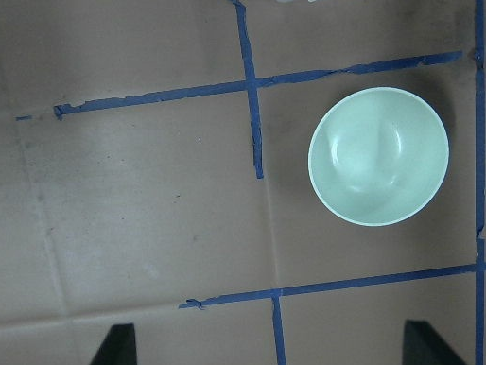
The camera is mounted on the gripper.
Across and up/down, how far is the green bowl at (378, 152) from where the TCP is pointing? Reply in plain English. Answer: Needs 14.2 cm right and 5.2 cm up to point at the green bowl at (378, 152).
